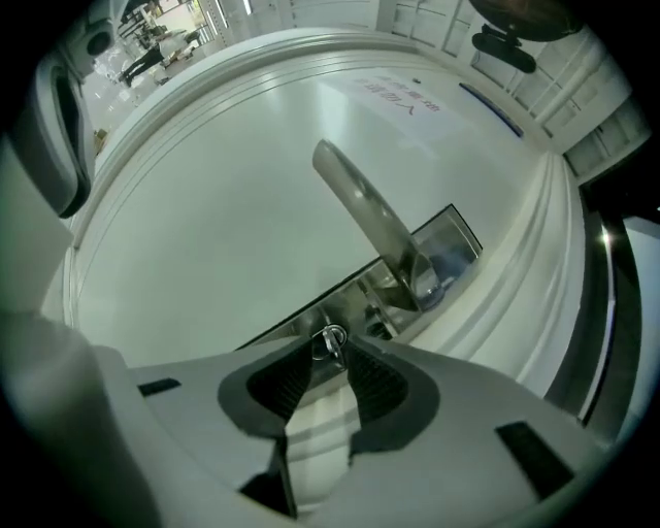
Question: In this picture, how far from the camera is the silver lever handle?
Answer: 0.091 m.

Question: What's the depth of the metal lock plate located at (453, 242) in this frame?
Answer: 0.144 m.

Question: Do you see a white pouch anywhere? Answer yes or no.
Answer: No.

